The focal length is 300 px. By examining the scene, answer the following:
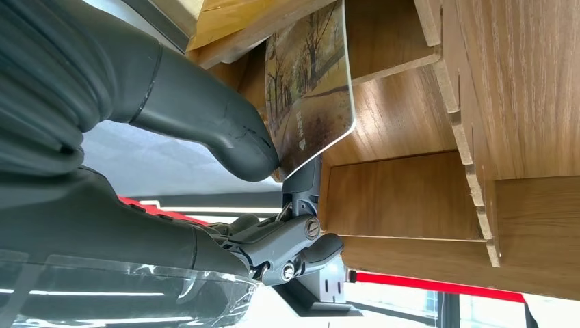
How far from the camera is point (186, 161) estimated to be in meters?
2.96

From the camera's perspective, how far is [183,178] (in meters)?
3.55

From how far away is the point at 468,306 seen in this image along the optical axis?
3.19m

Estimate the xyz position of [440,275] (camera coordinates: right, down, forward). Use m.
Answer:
(0.101, 0.071, 0.195)

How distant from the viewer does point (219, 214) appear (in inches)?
162.51

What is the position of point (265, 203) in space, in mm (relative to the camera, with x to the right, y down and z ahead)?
(-282, 434, 3547)

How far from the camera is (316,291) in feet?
3.82

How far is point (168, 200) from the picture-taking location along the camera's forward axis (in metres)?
5.12

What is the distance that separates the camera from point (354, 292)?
376.8 cm

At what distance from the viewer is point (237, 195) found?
3928mm

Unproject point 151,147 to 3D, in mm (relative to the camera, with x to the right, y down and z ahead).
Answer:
(-1259, -182, 2684)

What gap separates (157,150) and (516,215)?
2.91 m

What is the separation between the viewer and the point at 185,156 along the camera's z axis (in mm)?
2809
